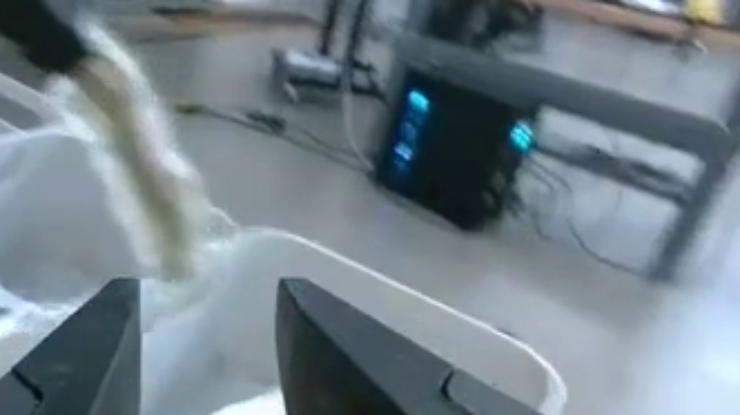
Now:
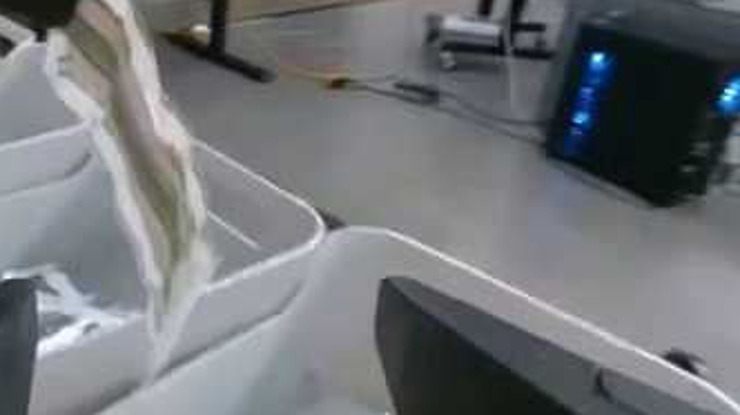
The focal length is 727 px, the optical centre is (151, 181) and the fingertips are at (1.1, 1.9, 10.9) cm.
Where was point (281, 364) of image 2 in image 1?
[201, 347]
